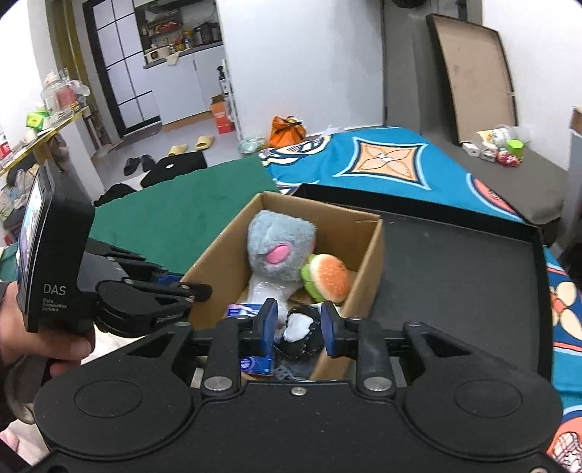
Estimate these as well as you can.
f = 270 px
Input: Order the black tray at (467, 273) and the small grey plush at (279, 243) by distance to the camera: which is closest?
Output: The small grey plush
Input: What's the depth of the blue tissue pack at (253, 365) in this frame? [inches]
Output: 9.2 inches
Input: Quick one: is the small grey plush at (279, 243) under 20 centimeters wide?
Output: Yes
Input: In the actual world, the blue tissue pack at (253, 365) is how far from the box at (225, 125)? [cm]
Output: 203.6 centimeters
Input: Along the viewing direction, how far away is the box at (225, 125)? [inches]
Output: 75.8 inches
